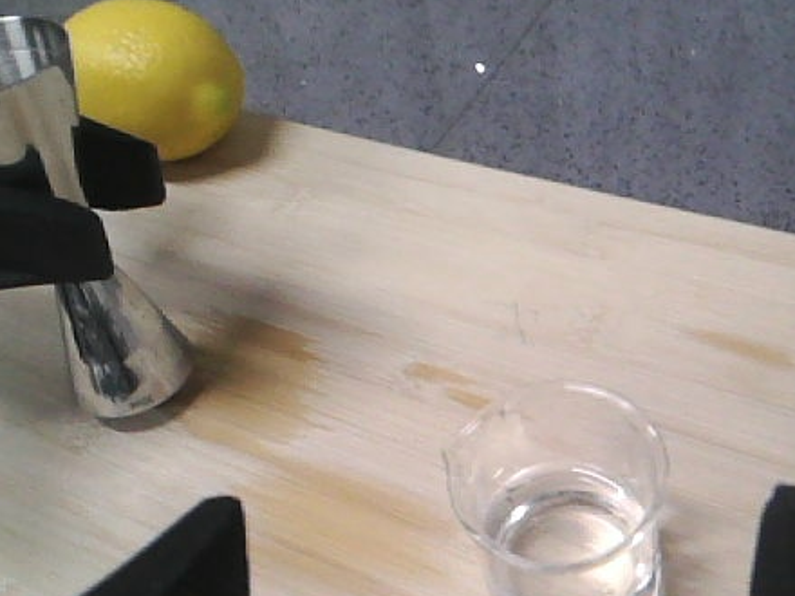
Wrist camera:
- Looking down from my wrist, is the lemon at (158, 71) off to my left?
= yes
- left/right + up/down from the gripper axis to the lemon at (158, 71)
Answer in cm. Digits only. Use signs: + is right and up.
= (-13.5, 3.7)
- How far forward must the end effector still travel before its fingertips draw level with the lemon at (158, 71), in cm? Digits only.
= 26.2
